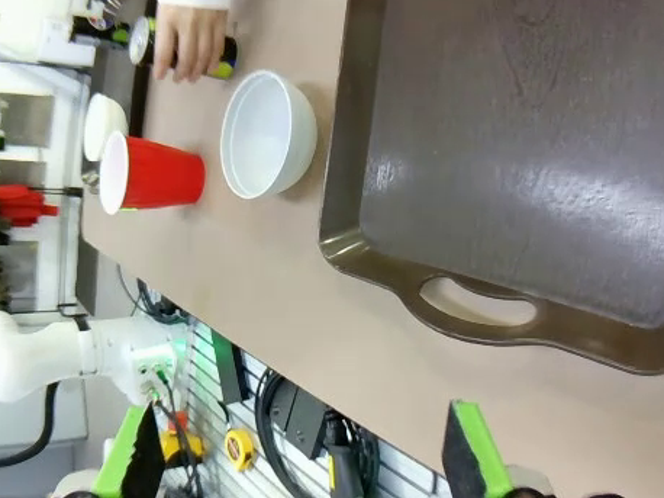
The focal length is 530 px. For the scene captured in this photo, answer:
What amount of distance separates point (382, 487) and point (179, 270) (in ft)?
1.234

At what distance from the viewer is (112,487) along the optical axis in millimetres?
96

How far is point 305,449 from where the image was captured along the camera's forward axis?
674 millimetres

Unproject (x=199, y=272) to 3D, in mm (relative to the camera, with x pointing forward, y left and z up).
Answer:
(625, 161, -28)

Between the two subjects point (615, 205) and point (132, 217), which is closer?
point (615, 205)

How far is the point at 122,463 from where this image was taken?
0.341ft

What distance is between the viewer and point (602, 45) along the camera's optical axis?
0.261m

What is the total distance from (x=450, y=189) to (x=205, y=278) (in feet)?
1.173

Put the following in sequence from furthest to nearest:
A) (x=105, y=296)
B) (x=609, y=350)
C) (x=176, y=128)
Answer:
(x=105, y=296) → (x=176, y=128) → (x=609, y=350)

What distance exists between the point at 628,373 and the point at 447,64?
0.759 ft

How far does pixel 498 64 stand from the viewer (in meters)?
0.315

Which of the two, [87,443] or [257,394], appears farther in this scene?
[87,443]

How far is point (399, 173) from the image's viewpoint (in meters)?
0.383

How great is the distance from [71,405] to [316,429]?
13.538ft

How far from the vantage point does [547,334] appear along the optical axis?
270mm

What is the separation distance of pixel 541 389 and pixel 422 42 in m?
0.252

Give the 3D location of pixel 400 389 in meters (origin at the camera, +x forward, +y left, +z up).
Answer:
(0.382, -0.052, -0.105)

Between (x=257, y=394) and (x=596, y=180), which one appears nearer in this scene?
(x=596, y=180)

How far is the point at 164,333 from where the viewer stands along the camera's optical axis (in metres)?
0.981

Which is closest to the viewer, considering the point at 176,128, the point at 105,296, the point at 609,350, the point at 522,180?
the point at 609,350

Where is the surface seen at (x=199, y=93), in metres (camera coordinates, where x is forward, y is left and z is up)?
(0.636, 0.167, 0.199)

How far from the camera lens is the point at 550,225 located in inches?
11.52

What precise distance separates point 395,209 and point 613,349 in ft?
0.628
